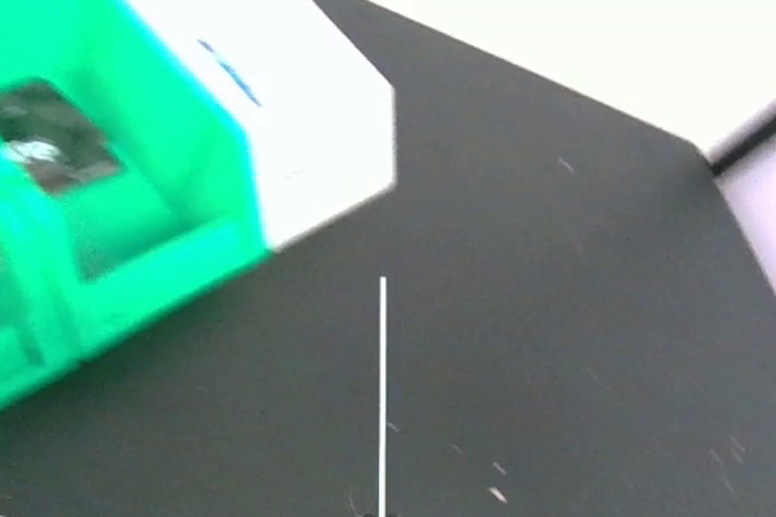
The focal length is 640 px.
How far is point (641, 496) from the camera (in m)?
0.447
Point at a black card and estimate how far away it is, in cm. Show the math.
Location: (52, 140)
Endpoints: (1, 91), (90, 180)
Size in the image = √((90 − 1)² + (180 − 91)²) = 126 px
Real size ≈ 6.9 cm
Depth = focal length × real size / size in the image = 640 × 6.9 / 126 = 35.0 cm
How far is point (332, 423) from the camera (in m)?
0.352
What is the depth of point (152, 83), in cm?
32.6
